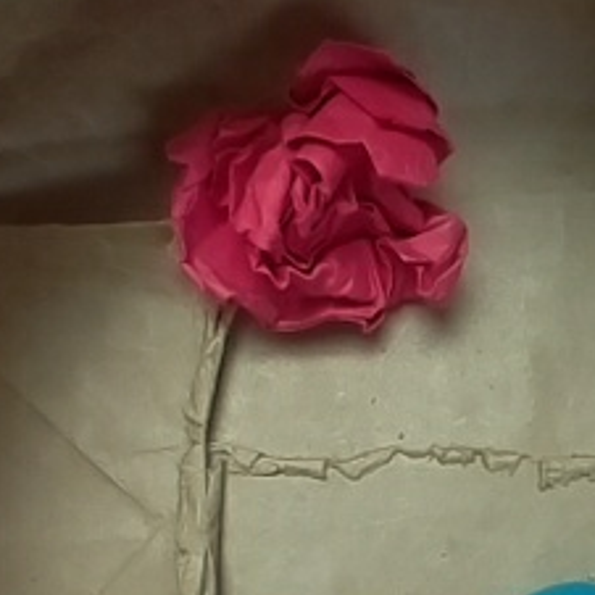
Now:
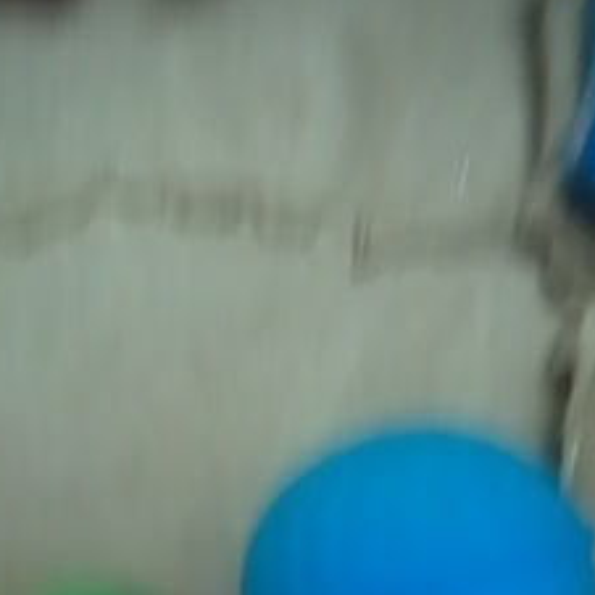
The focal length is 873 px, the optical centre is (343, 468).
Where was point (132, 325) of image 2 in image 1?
[416, 521]
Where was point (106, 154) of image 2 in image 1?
[402, 428]
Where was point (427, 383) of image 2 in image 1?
[585, 553]
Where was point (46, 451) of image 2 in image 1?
[368, 591]
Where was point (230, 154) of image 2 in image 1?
[469, 426]
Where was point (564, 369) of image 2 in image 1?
out of view
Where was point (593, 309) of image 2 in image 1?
out of view
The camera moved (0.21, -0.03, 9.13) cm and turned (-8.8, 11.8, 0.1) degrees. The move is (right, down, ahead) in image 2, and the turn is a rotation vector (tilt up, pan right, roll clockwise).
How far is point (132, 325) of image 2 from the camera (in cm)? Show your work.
In image 1: (416, 521)
Lens distortion: small
With the camera's turn undone = (416, 521) rotated by (8.8, -11.8, -0.1) degrees = (235, 386)
Shift in x = 235 - 132 = 103 px
Pixels from centre = 235 - 343 = -108 px
Depth = (focal length · move right - pixels from centre · move ahead) / shift = (873 · 0.21 - (-108) · 9.13) / 103 = (183.33 - (-986.04)) / 103 = 1169.37 / 103 = 11.4 cm
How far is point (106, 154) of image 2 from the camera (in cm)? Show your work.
In image 1: (402, 428)
Lens distortion: small
With the camera's turn undone = (402, 428) rotated by (8.8, -11.8, -0.1) degrees = (220, 290)
Shift in y = 290 - 154 = 136 px
Pixels from centre = 290 - 468 = -178 px
Depth = (focal length · move down - pixels from centre · move ahead) / shift = (873 · (-0.03) - (-178) · 9.13) / 136 = (-26.19 - (-1625.14)) / 136 = 1598.95 / 136 = 11.8 cm
